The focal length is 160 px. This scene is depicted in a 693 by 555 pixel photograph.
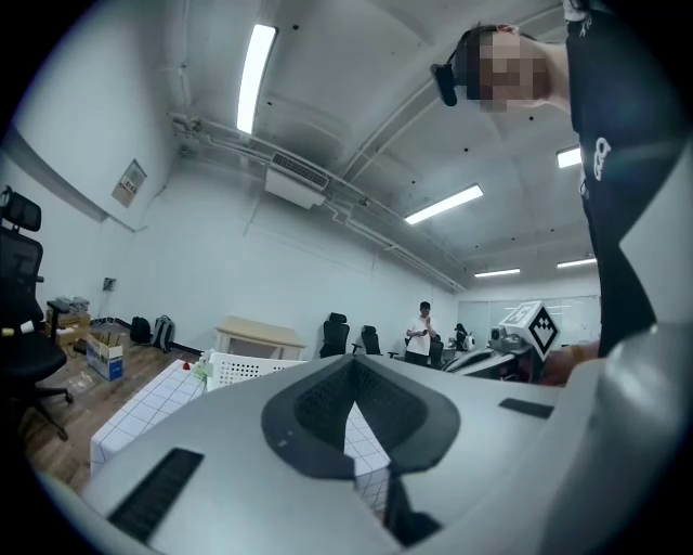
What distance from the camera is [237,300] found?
7.436ft

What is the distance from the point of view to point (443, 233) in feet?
12.822

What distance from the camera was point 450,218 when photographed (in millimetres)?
3287

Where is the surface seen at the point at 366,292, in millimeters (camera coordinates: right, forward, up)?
(371, 3523, -346)

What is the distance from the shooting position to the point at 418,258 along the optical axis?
3.619 metres

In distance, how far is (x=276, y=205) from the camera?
2.740 meters

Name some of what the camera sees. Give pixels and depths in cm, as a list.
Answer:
- person [423,332]: 251.8 cm
- basket [244,371]: 43.9 cm

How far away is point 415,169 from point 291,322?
3.367 metres

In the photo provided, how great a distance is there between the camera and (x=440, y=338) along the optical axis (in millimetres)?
3091

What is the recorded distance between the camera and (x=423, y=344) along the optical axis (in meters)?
2.595

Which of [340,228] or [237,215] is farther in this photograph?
[340,228]

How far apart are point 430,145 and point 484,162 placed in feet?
3.006

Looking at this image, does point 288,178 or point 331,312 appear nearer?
point 288,178

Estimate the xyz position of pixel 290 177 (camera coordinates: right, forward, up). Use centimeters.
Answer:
(-89.7, 219.8, 151.6)

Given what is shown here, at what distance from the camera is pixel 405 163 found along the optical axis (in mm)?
2300

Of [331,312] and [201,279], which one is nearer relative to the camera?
[201,279]

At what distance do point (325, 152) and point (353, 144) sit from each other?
51.9 centimetres

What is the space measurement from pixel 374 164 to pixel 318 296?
2549 millimetres
